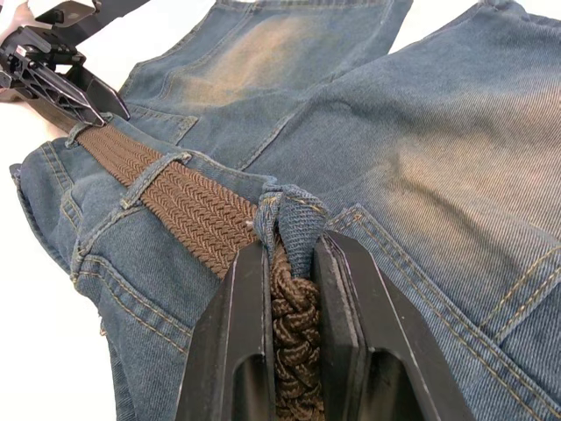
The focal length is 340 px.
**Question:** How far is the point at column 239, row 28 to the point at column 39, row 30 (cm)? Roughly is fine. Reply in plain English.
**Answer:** Just about 20 cm.

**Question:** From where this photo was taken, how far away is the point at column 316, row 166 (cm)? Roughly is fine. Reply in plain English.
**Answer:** The camera is 19 cm from the point at column 316, row 166.

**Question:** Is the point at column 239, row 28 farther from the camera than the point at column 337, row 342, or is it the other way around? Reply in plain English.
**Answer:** The point at column 239, row 28 sits farther back.

